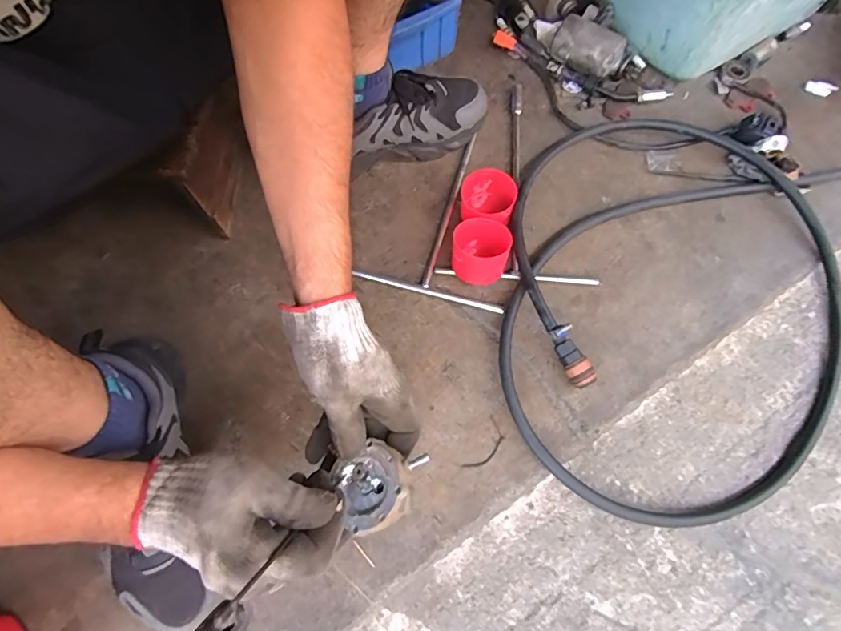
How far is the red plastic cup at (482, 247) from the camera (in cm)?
53.1
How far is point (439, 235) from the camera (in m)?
0.586
